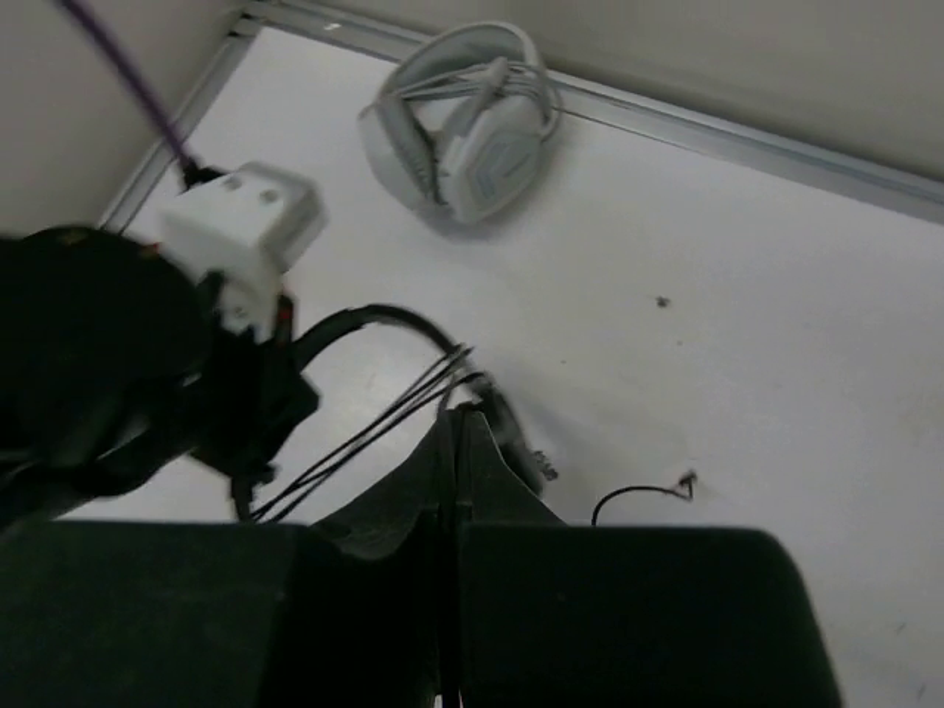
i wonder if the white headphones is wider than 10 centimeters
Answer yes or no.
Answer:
Yes
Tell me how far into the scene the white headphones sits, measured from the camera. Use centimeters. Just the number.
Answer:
47.5
